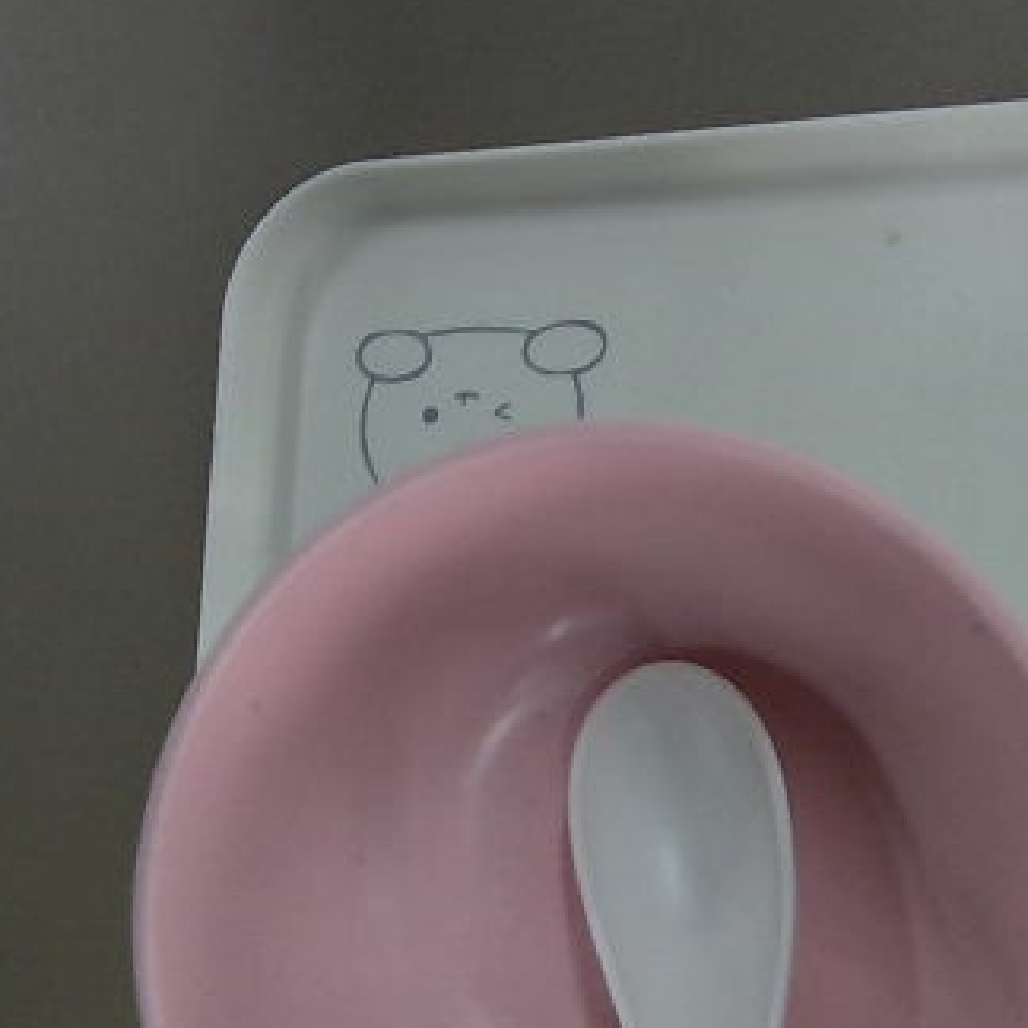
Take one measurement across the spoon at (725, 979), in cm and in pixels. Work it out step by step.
Physical size ~ 3.1 cm
Opposite edges: (611, 991), (788, 973)
Size in the image = sqrt((788 - 611)**2 + (991 - 973)**2) = 178 px
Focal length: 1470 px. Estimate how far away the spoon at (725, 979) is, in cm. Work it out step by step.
Distance from the camera = focal length * physical size / size in the image = 1470 * 3.1 / 178 = 25.6 cm
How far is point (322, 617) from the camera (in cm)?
22.9
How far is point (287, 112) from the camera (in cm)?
35.5
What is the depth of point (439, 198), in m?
0.334
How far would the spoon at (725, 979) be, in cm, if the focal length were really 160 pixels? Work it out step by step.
Distance from the camera = focal length * physical size / size in the image = 160 * 3.1 / 178 = 2.8 cm
